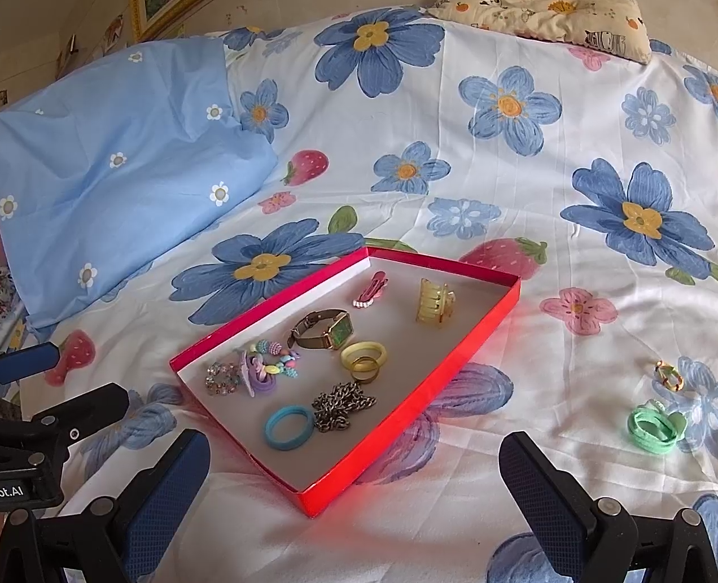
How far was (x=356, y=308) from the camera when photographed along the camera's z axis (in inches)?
14.59

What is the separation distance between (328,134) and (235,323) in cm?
51.7

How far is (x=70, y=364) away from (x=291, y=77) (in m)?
0.71

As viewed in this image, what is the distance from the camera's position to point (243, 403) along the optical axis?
262mm

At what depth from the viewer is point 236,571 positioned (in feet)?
0.40

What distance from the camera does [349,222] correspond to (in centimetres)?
57.1

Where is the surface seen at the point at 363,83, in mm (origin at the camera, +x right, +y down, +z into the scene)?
(11, -419, 606)

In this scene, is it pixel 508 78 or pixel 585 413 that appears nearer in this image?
pixel 585 413

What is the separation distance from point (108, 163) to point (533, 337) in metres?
0.89

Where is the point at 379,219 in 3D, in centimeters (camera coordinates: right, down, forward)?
(3.4, -11.8, 55.7)

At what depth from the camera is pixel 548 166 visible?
513mm

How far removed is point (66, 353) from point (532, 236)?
67.8 cm

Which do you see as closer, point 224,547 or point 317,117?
point 224,547

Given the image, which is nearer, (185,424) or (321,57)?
(185,424)

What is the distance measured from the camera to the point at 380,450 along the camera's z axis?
19.3 cm

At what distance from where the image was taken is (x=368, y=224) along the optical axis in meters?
0.55

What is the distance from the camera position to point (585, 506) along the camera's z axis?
0.06 m
